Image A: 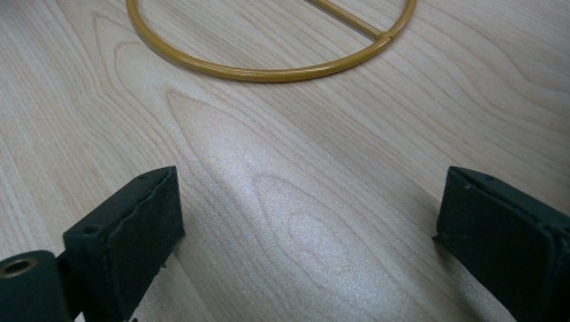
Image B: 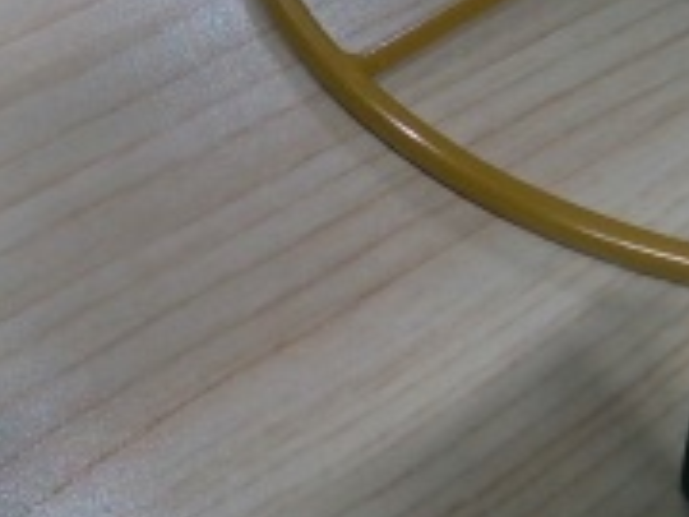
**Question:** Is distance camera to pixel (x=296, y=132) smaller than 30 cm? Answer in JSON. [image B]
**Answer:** {"estimate": true}

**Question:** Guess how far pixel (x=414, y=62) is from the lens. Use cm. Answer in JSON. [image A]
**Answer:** {"estimate_cm": 13.7}

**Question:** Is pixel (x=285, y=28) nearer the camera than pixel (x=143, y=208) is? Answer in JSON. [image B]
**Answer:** {"estimate": false}

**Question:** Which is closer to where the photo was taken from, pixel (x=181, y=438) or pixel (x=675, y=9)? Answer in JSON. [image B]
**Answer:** {"estimate": "pixel (x=181, y=438)"}

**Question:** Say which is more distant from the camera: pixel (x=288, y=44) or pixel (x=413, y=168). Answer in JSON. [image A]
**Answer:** {"estimate": "pixel (x=288, y=44)"}

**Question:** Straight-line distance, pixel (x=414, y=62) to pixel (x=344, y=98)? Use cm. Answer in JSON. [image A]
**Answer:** {"estimate_cm": 4.1}

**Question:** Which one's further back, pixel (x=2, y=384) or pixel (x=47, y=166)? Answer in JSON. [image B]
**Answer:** {"estimate": "pixel (x=47, y=166)"}

